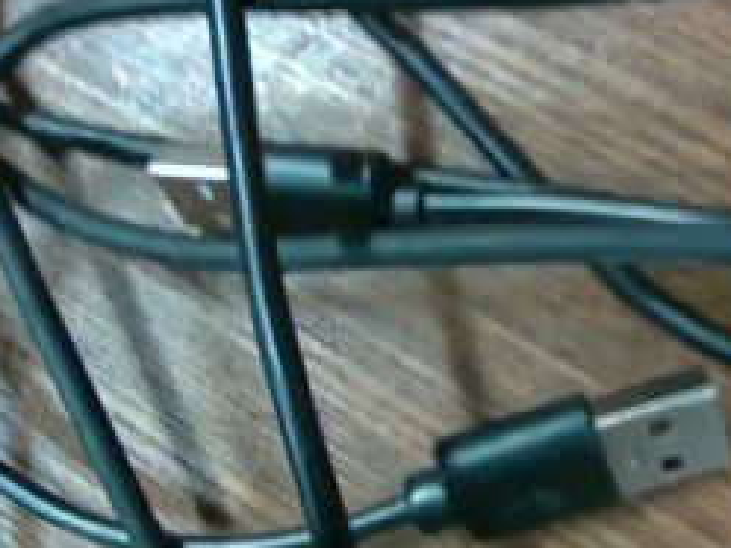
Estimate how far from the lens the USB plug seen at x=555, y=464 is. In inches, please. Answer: 4.0 in, roughly.
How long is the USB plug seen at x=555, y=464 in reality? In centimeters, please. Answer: Roughly 3.4 cm.
